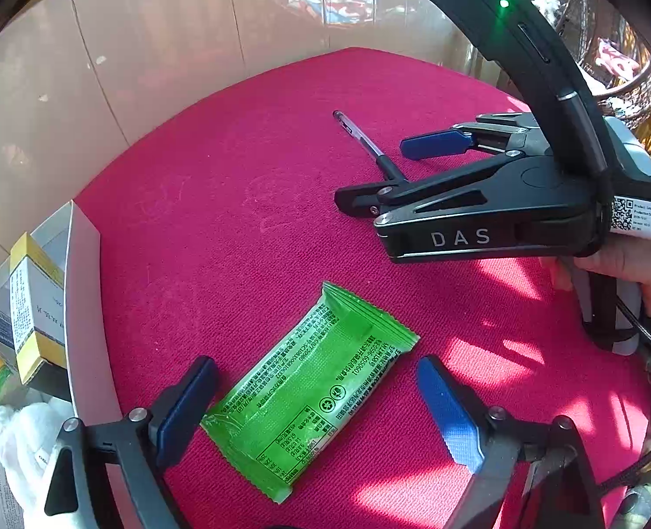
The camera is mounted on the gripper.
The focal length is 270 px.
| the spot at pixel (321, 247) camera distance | 14.6 cm |
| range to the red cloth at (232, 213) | 16.2 cm |
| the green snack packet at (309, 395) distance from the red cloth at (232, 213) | 11.8 cm |
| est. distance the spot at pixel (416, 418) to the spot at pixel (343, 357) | 4.4 cm |
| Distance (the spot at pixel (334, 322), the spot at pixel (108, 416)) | 12.2 cm |
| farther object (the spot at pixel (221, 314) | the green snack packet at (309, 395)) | The spot at pixel (221, 314) |
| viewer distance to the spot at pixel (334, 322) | 11.3 cm |
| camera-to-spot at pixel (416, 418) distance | 9.9 cm |
